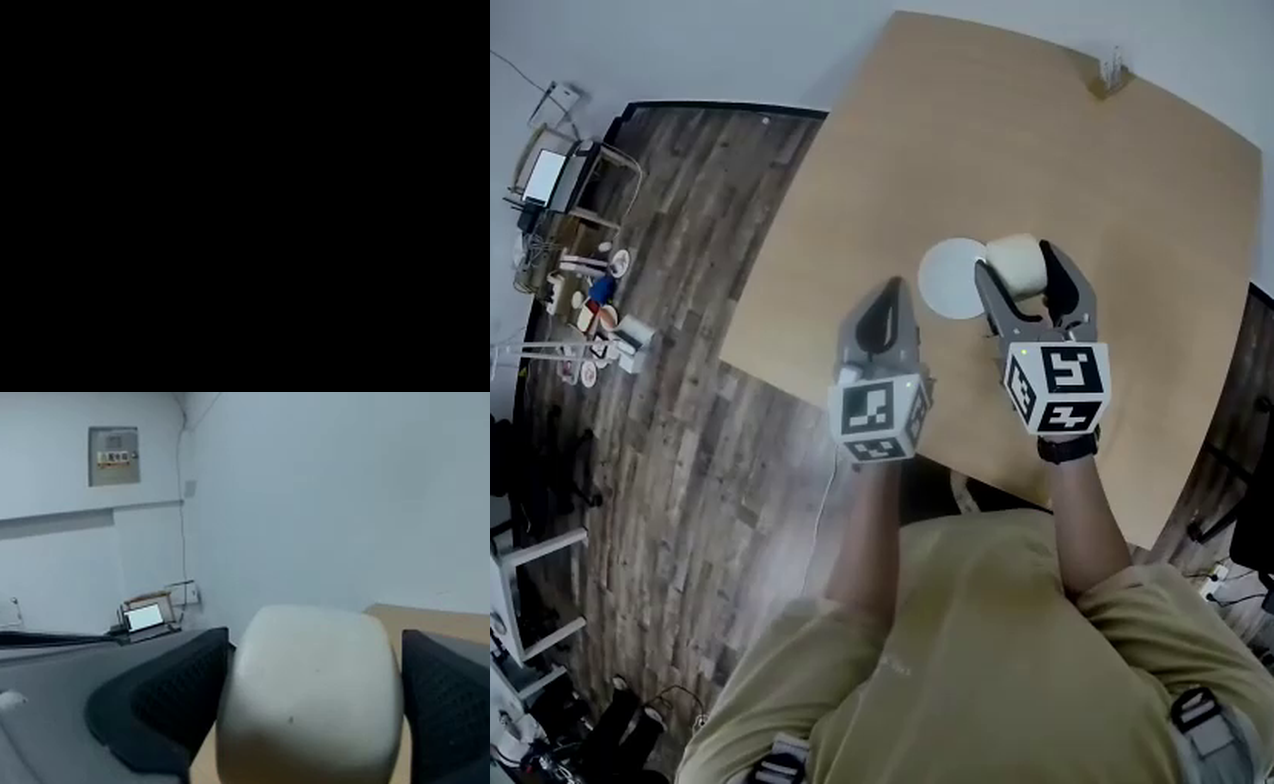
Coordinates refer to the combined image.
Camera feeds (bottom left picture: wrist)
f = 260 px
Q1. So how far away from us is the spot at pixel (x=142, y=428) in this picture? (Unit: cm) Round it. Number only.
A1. 199

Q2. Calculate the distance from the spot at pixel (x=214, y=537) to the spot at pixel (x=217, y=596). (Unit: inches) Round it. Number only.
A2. 20

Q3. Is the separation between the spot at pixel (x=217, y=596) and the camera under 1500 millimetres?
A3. no

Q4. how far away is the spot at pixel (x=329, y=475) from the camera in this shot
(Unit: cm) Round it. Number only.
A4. 82

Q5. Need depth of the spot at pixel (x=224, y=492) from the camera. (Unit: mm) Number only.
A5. 1645

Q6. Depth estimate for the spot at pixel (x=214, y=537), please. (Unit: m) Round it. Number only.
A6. 1.96

